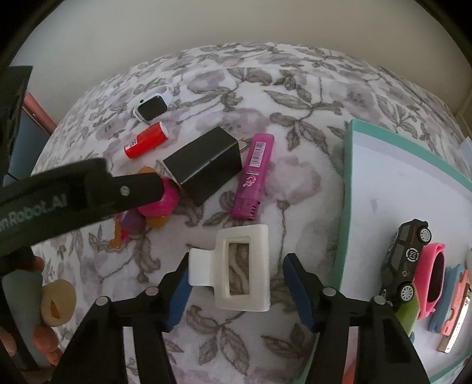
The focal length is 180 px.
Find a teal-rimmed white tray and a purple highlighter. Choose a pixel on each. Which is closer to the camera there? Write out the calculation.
Teal-rimmed white tray: pixel (351, 177), depth ~ 10.5 cm
Purple highlighter: pixel (253, 177), depth ~ 13.9 cm
Compare the depths: 10.5 < 13.9
Closer: teal-rimmed white tray
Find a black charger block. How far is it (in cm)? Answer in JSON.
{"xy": [203, 165], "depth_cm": 11.7}
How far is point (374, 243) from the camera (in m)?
0.112
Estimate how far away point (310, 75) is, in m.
0.177
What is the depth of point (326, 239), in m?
0.123
